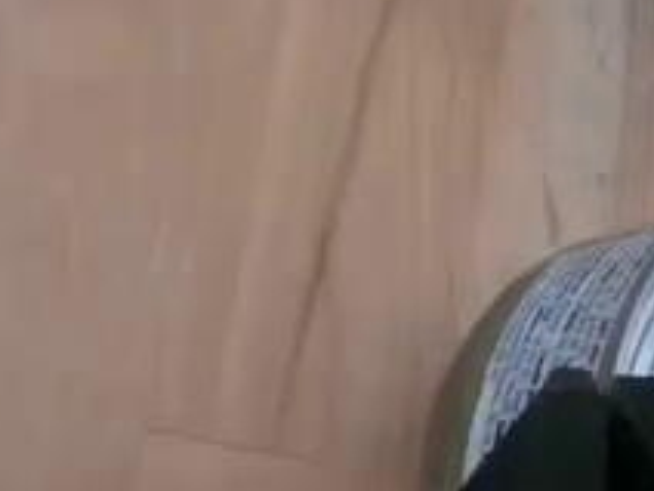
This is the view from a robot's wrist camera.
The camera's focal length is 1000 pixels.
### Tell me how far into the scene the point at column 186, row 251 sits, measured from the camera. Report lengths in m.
0.176m.

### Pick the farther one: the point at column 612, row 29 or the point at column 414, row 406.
The point at column 612, row 29.

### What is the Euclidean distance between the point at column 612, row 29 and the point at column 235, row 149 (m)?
0.082m.

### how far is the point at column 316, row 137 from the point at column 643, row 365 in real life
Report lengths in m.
0.088m.

